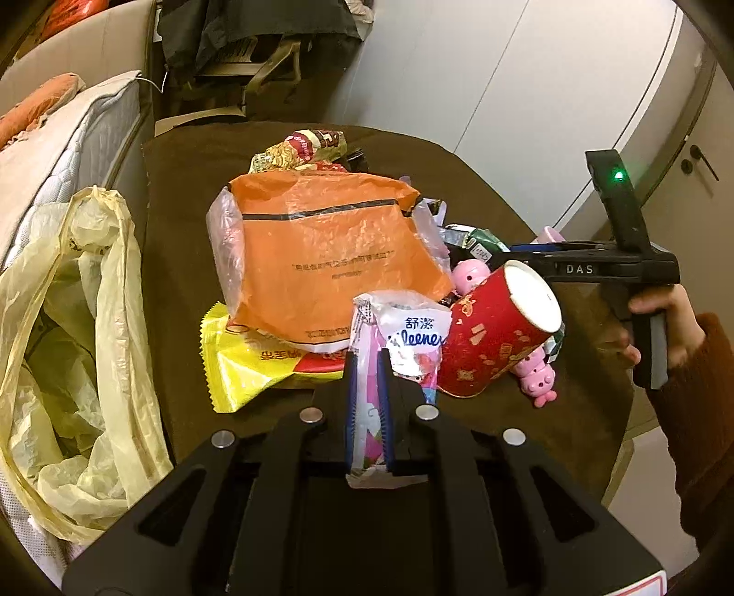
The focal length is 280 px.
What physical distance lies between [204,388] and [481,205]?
42.9cm

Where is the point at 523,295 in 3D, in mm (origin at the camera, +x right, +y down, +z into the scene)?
(83, 2, 130)

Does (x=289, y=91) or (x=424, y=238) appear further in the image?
(x=289, y=91)

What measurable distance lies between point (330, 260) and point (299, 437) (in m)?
0.11

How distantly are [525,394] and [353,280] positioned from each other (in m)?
0.18

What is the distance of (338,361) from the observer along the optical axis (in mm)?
143

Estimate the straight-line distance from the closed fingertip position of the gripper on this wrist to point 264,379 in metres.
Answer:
0.05

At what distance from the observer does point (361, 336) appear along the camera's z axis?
4.82 inches

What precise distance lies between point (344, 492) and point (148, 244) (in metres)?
0.22

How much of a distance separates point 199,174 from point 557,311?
31.9cm

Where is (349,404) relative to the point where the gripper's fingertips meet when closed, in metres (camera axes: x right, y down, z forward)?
(-0.004, 0.000, -0.047)

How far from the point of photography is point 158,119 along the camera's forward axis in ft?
2.70

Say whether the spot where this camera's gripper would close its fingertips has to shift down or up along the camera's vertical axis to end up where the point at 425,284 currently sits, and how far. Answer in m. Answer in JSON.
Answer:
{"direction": "up", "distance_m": 0.040}

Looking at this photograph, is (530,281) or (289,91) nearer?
(530,281)

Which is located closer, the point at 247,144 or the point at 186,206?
the point at 186,206

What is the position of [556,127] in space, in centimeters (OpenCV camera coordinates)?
(43.9, -37.7, 44.3)

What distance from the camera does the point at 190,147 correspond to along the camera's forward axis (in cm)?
24.8

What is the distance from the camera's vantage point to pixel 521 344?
0.13m

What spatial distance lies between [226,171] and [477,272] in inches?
10.11

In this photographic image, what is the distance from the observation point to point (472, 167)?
0.70 m

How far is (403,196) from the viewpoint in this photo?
7.36 inches

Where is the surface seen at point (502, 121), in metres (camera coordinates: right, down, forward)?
(0.358, -0.445, 0.565)

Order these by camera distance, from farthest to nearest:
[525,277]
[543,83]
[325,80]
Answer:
[325,80], [543,83], [525,277]

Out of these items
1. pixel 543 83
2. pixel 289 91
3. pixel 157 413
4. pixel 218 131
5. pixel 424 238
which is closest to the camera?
pixel 157 413

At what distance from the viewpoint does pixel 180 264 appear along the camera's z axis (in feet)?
0.55

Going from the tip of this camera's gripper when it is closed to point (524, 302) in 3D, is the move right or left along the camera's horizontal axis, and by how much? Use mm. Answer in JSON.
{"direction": "right", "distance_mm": 82}

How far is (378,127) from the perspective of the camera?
3.379ft
